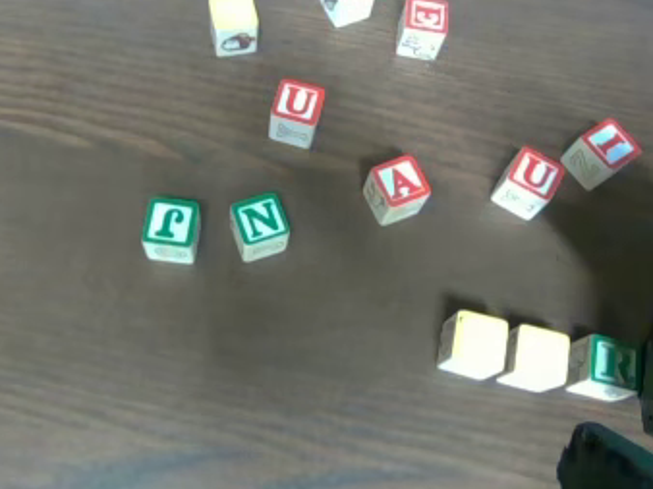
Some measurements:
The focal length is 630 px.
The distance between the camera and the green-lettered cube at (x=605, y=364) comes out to 14.0 inches.
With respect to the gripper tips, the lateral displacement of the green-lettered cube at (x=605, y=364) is 7.6 inches to the right.
